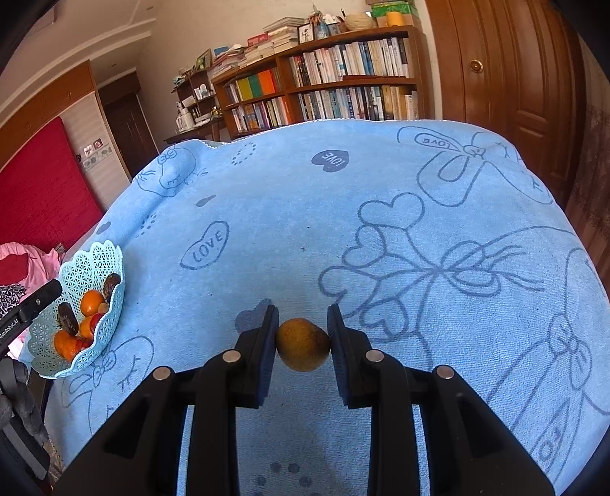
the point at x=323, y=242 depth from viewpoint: 231 mm
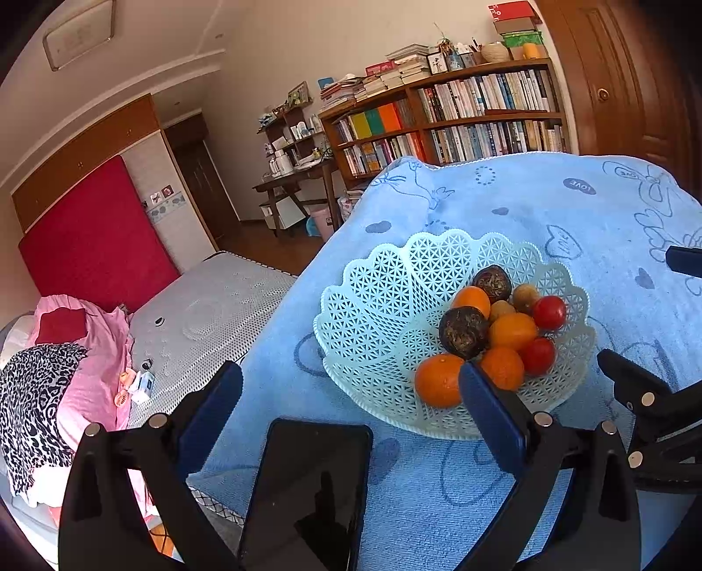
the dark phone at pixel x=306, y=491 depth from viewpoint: 139 mm
